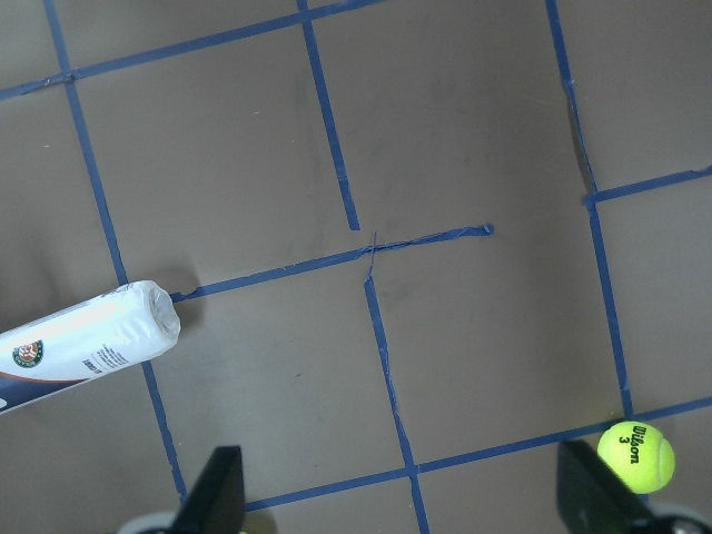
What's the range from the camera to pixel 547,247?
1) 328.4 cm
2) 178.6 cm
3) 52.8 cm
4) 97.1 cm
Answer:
3)
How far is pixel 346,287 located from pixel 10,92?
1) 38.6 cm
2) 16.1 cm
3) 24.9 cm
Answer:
1)
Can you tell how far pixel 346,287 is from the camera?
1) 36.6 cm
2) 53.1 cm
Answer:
2)
